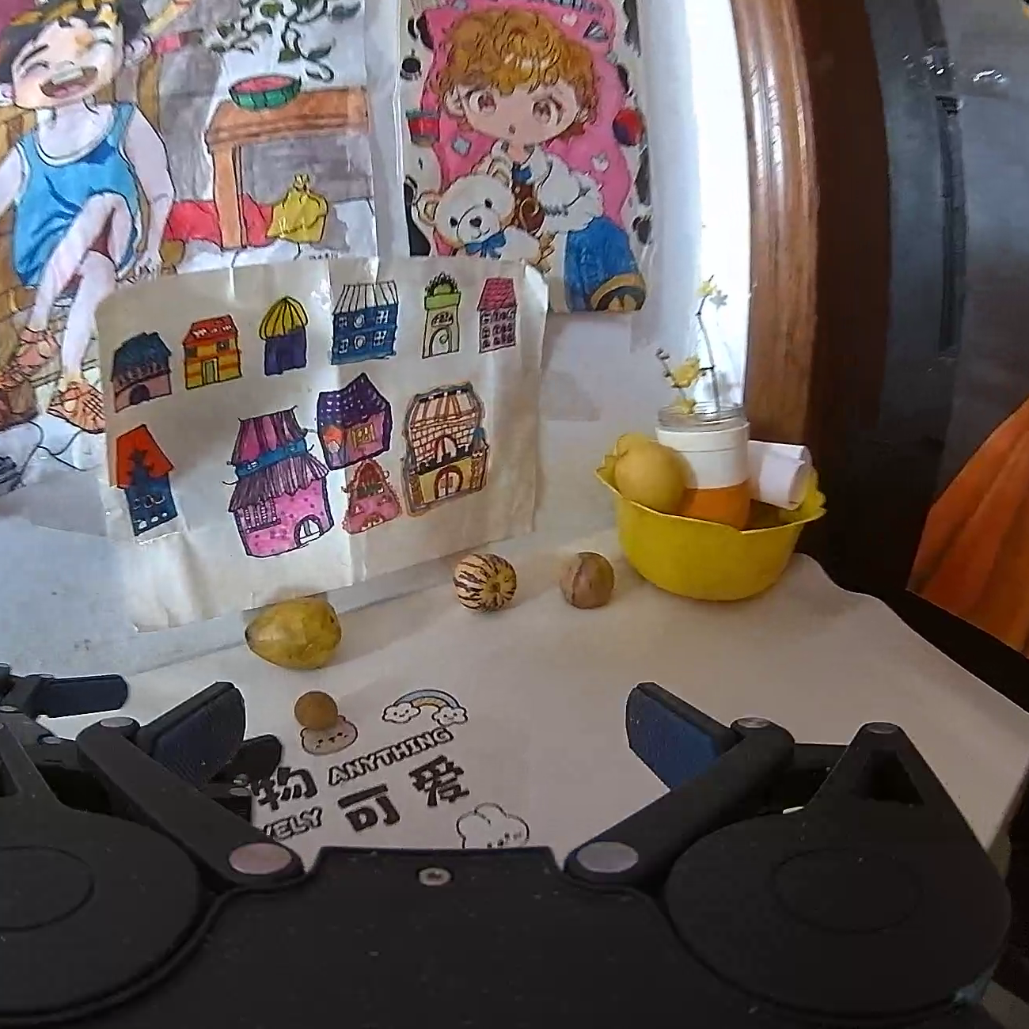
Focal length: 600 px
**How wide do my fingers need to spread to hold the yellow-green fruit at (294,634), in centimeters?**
5.1 cm

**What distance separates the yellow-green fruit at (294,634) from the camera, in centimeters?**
42.3 cm

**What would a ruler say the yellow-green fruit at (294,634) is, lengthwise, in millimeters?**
73 mm

